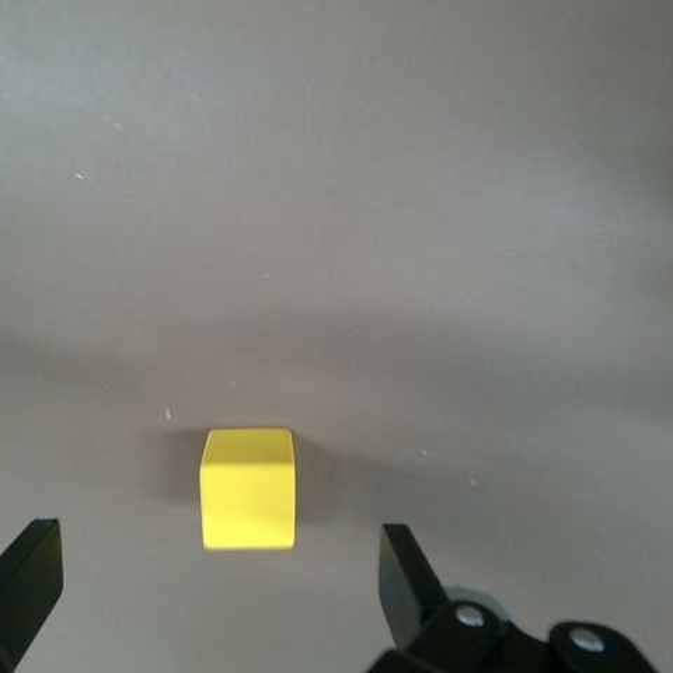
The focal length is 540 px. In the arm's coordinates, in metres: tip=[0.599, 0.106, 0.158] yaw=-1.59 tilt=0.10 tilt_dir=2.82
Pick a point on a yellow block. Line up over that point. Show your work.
Yellow block: at (247, 473)
Going straight down, the gripper lands at: (248, 384)
Error right in the image ≈ 0.001 m
Error up in the image ≈ -0.032 m
Image right, in the arm's axes = (cos(yaw), sin(yaw)) = (cos(-1.59), sin(-1.59)) = (-0.019, -1.000)
Image up, in the arm's axes = (-sin(yaw), cos(yaw)) = (1.000, -0.019)
Move = error right × image right + error up × image up = 0.001 × (-0.019, -1.000) + (-0.032) × (1.000, -0.019) = (-0.032, 0.000) m
New position = tip + move = (0.599, 0.106) + (-0.032, 0.000) = (0.567, 0.106) m
Length of the move = √((-0.032)² + 0.000²) = 0.032 m
Lined up before moving (within 0.02 m)? 0.032 ≥ 0.02, so no
